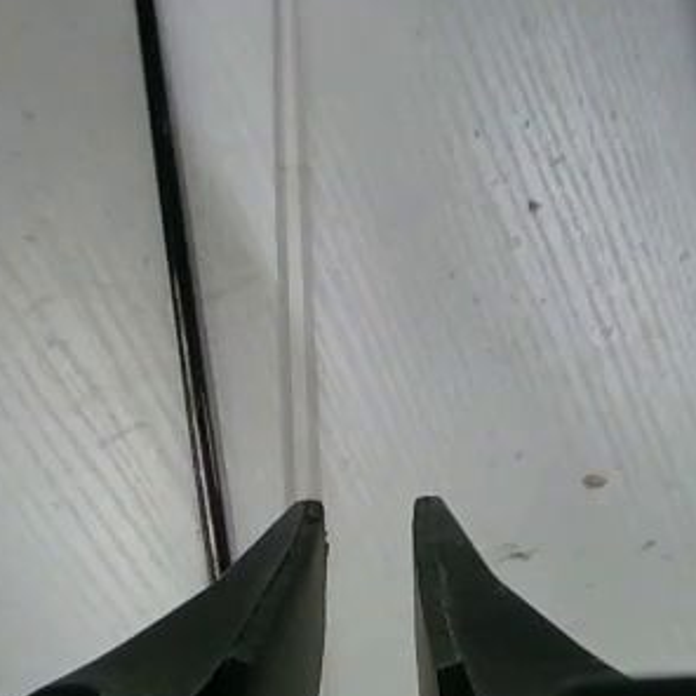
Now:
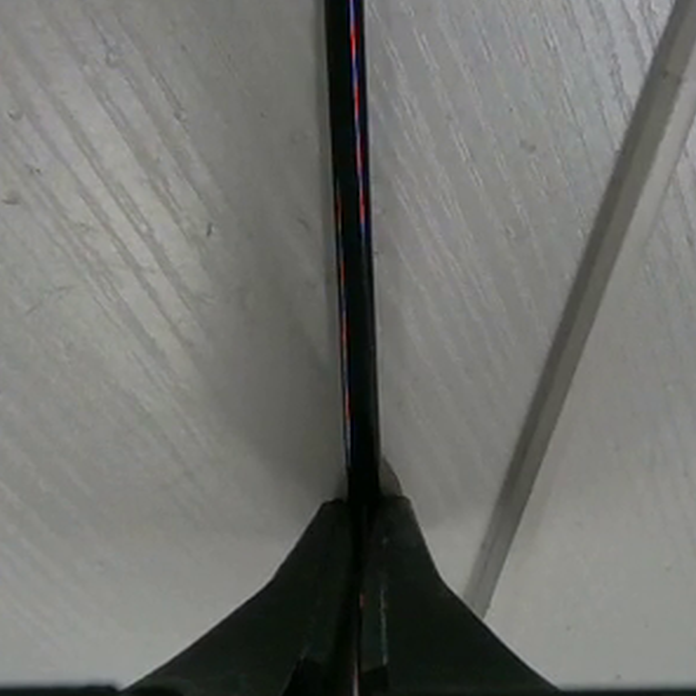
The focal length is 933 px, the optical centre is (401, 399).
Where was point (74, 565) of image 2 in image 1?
[32, 510]
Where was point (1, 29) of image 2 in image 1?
[33, 139]
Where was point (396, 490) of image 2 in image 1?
moved
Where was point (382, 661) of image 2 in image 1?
on the gripper
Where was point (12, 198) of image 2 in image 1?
[26, 239]
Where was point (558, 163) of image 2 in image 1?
[354, 229]
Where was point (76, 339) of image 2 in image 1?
[54, 334]
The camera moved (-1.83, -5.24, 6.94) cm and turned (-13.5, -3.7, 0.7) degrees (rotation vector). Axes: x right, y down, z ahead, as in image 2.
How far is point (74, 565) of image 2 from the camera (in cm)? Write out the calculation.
Same point in image 1: (32, 510)
Lens distortion: small
Without the rotation = (32, 510) rotated by (13.5, 3.7, -0.7) degrees = (100, 293)
Parallax in y = 293 − 565 = -272 px
Pixels from centre = 293 − 399 = -106 px
Depth = (focal length × move down − pixels from centre × move ahead) ÷ parallax = (933 × (-5.24) − (-106) × 6.94) ÷ (-272) = (-4888.92 − (-735.64)) ÷ (-272) = -4153.28 ÷ (-272) = 15.3 cm
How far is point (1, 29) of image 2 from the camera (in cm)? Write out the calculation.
Same point in image 1: (33, 139)
Lens distortion: small
Without the rotation = (33, 139) rotated by (13.5, 3.7, -0.7) degrees = (64, -105)
Parallax in y = -105 − 29 = -134 px
Pixels from centre = -105 − 399 = -504 px
Depth = (focal length × move down − pixels from centre × move ahead) ÷ parallax = (933 × (-5.24) − (-504) × 6.94) ÷ (-134) = (-4888.92 − (-3497.76)) ÷ (-134) = -1391.16 ÷ (-134) = 10.4 cm
